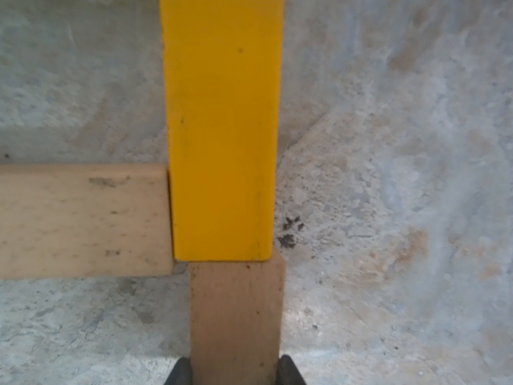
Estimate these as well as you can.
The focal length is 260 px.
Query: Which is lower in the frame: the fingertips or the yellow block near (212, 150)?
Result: The fingertips
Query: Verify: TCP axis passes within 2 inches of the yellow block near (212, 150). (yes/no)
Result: No
